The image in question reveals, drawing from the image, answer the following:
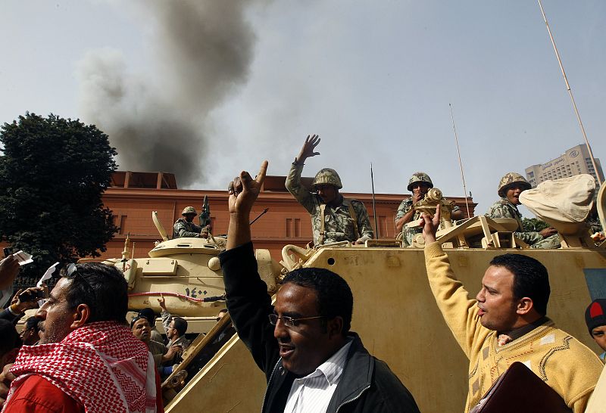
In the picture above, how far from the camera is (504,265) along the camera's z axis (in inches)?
81.2

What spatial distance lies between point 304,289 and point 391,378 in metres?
0.45

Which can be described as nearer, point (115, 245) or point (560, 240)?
point (560, 240)

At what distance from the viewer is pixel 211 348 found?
3.79m

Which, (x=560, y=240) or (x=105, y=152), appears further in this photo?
(x=105, y=152)

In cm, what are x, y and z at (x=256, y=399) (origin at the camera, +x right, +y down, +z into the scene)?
(-34, 143, 321)

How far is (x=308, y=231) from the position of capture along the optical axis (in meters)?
30.6

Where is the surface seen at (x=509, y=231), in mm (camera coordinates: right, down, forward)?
(1998, 238, 4219)

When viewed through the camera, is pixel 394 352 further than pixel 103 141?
No

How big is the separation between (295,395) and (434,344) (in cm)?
217

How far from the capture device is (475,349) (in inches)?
90.0

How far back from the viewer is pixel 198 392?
3170mm

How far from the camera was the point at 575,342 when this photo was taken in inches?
70.0

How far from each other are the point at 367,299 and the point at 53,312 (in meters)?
2.34

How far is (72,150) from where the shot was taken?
2192 centimetres

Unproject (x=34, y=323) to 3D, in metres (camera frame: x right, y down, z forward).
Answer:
(-2.25, 0.98, 3.65)

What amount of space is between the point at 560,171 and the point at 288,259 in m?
28.9

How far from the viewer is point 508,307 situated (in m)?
1.97

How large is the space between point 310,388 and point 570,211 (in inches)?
129

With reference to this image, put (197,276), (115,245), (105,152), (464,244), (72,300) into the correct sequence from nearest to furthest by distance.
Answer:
(72,300)
(464,244)
(197,276)
(105,152)
(115,245)

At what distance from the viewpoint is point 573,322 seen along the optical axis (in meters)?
3.64

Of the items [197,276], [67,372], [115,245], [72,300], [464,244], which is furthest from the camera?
[115,245]

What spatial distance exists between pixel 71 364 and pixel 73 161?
2327 cm
